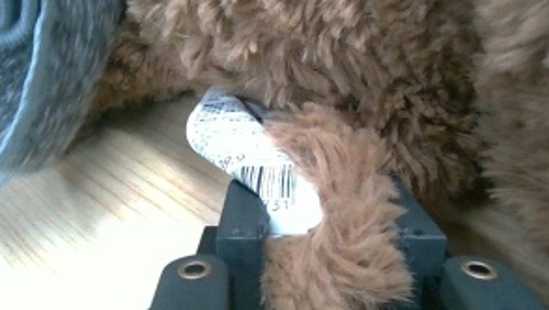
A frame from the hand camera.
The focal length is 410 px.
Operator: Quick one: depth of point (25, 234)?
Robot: about 0.151 m
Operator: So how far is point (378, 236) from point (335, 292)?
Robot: about 0.014 m
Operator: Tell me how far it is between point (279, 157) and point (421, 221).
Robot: about 0.033 m
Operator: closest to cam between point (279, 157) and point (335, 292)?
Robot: point (335, 292)
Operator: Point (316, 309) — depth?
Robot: about 0.069 m
